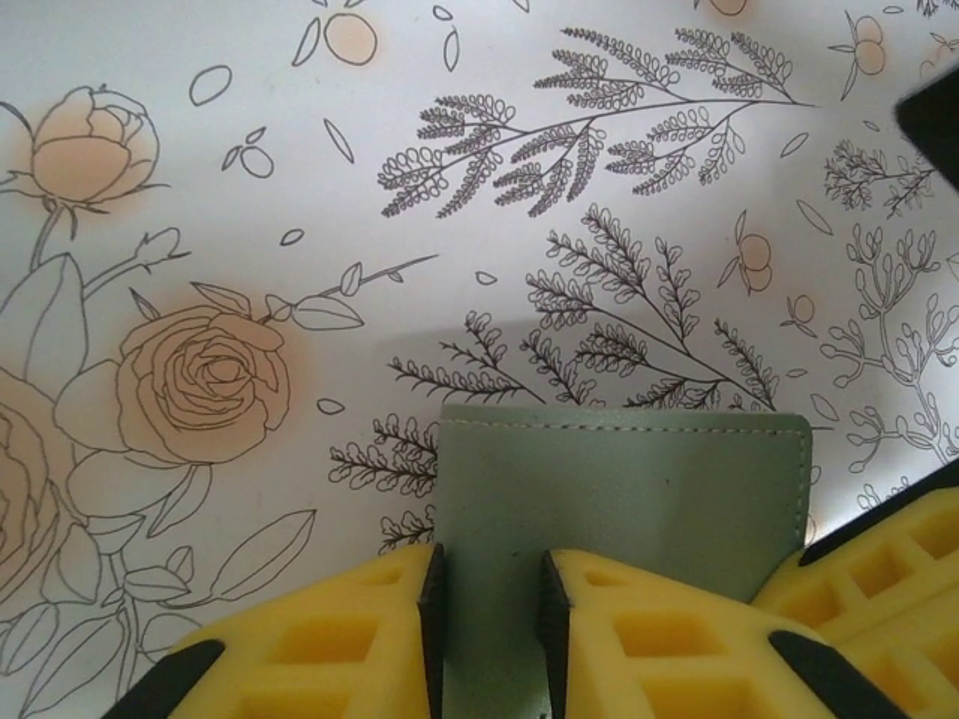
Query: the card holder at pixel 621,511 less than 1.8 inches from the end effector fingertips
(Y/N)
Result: Y
